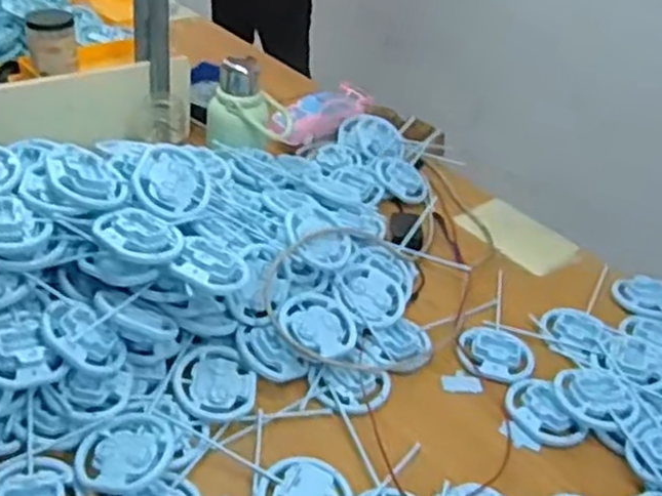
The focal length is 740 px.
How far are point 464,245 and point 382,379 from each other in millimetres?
411

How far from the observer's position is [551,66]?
8.625ft

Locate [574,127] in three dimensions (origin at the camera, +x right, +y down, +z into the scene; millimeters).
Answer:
(859, -427, 2653)

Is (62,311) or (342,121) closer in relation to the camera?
(62,311)

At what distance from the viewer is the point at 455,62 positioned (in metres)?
2.833

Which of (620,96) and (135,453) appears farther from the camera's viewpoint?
(620,96)

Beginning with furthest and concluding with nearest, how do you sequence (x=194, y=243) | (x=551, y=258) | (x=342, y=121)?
(x=342, y=121) → (x=551, y=258) → (x=194, y=243)

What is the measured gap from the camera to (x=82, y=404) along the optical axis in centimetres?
84.3

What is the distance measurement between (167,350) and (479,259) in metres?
0.605

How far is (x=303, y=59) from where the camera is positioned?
254.7 cm

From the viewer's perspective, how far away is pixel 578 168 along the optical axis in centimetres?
268.4

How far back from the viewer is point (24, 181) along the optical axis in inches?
35.82

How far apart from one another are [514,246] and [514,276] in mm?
56

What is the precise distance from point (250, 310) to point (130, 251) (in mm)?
193

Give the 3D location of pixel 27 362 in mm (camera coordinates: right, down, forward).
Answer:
(-332, 125, 800)

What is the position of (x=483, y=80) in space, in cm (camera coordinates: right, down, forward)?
(57.3, -63.0, 280.6)

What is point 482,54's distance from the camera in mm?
2770

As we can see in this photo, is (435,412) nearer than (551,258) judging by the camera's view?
Yes

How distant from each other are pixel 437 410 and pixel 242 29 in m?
1.960

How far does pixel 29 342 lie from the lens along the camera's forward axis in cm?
81.7

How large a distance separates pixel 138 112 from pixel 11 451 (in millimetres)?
787

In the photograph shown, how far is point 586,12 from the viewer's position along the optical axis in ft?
8.155

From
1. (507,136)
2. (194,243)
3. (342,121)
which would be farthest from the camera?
(507,136)
